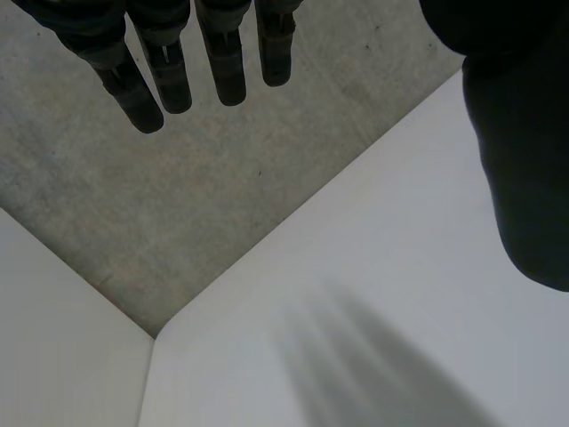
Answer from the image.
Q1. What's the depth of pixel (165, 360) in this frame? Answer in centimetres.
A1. 53.4 cm.

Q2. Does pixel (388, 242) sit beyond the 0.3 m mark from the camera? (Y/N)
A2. Y.

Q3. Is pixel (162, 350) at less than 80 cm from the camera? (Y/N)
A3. Y.

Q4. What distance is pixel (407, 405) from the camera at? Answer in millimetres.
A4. 230 mm.

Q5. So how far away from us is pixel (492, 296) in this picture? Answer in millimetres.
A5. 254 mm.

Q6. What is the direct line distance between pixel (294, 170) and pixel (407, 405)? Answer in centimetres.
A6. 48.9 cm.

